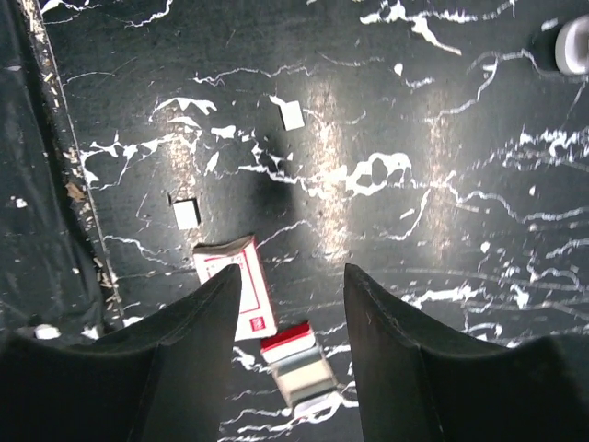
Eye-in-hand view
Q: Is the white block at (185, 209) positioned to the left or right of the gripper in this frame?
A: left
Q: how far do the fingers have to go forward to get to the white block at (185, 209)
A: 7.1cm
